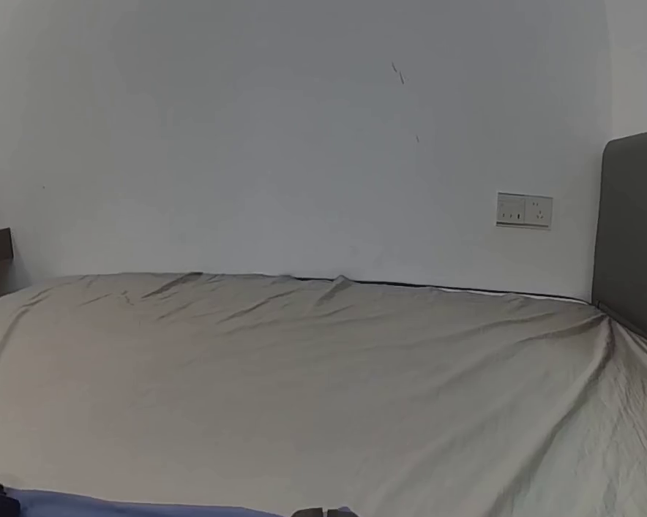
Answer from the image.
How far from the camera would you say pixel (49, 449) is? The estimated depth of pixel (49, 449) from the camera is 41cm.
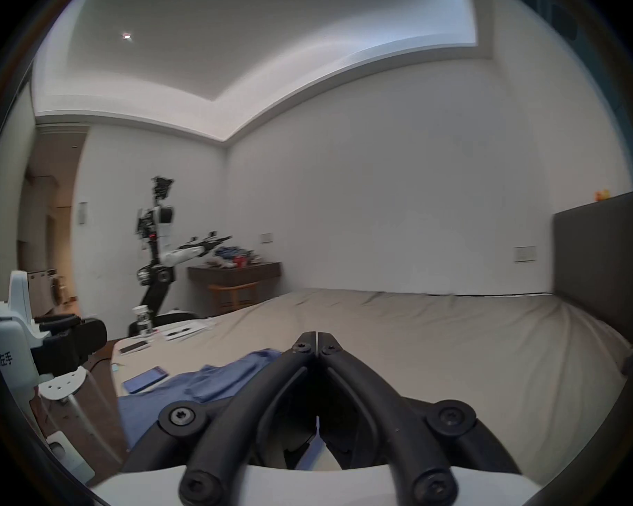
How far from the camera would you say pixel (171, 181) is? The estimated depth of pixel (171, 181) from the camera is 127cm.
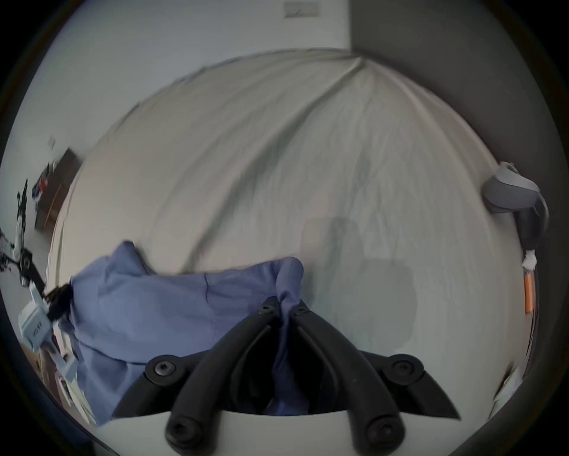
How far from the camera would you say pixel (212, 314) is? The estimated depth of pixel (212, 314) from the camera is 12cm.
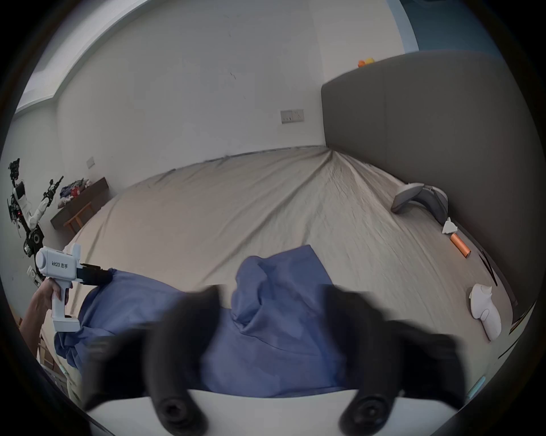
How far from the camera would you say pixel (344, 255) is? The estimated depth of pixel (344, 255) from the camera is 28cm.
